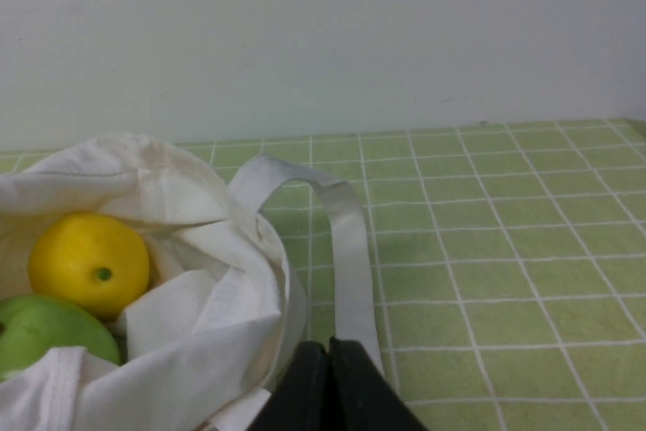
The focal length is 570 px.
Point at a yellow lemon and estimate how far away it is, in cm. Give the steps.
Position in the image: (89, 262)
Edge pixels: (37, 239), (150, 285)
Apparent size = sqrt((150 - 37)^2 + (285 - 239)^2) = 122 px
Actual size: about 6.3 cm
Distance = focal length * actual size / apparent size = 570 * 6.3 / 122 = 29.4 cm
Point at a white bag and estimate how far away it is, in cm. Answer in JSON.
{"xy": [195, 350], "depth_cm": 23.5}
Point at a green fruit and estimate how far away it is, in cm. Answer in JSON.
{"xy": [29, 335], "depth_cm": 25.1}
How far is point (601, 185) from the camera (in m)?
0.48
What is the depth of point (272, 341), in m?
0.27
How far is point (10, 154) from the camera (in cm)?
58.0
